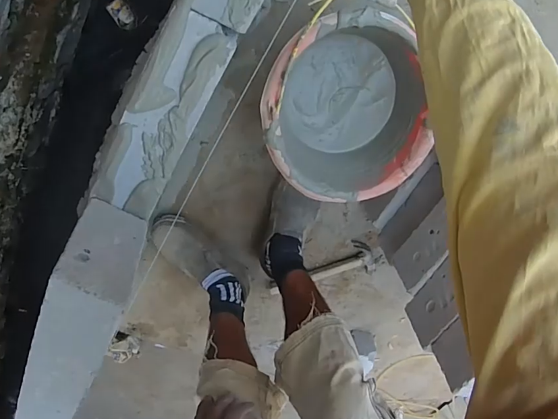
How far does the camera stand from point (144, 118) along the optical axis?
526 mm

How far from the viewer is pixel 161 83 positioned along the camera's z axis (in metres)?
0.504

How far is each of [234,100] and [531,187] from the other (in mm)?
640

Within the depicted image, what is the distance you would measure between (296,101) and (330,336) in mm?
386

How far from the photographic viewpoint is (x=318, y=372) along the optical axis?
0.561 meters

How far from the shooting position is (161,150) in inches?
21.76

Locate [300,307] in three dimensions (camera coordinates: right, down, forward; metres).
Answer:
(0.039, 0.170, 0.688)

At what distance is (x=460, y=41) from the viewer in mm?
206

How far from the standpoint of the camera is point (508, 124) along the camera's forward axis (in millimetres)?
183

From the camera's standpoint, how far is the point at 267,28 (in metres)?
0.678

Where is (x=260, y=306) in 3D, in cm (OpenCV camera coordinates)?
(-4.4, 24.8, 102.0)

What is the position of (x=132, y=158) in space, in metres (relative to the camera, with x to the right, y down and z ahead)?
(-0.211, -0.072, 0.554)

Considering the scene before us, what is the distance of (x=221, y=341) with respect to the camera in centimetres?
71.4

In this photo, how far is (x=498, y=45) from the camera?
0.620 feet
